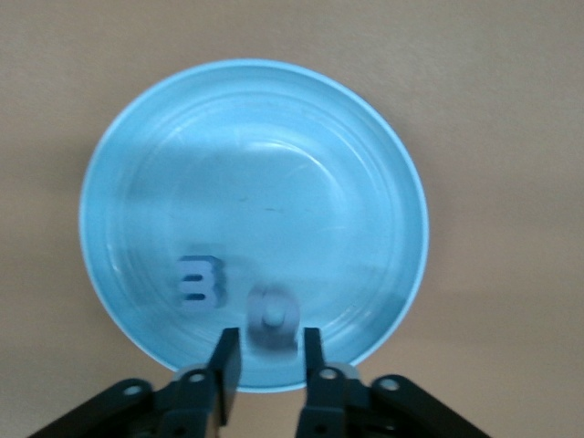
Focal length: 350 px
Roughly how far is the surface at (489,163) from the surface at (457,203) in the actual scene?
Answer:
About 30 mm apart.
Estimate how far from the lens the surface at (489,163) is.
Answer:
I'd say 210 mm.
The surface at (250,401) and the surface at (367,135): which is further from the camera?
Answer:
The surface at (250,401) is further.
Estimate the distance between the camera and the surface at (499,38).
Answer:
I'd say 193 mm.
